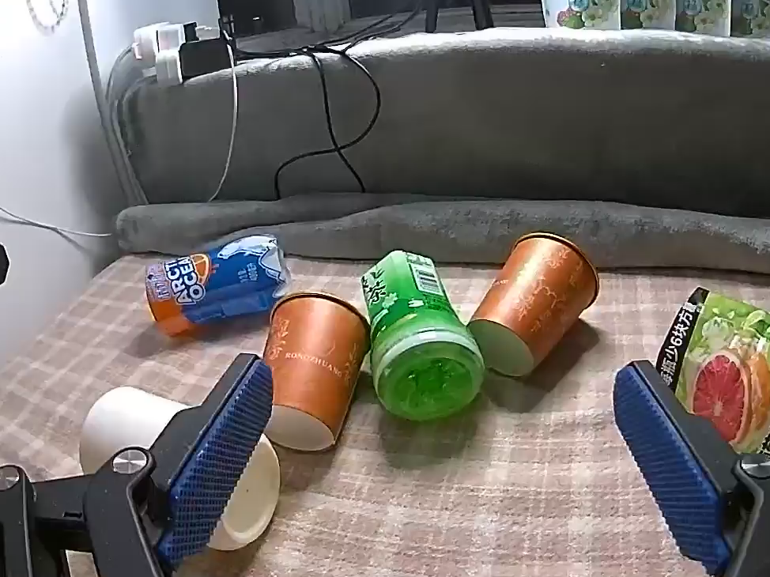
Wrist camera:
> To slide the orange metal cup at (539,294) to the horizontal centre of the photo, which way should it move, left or right?
left
> If the photo were mistakenly rotated 180 degrees and then flipped top-to-bottom, which side of centre would the orange metal cup be on, right or left?
left
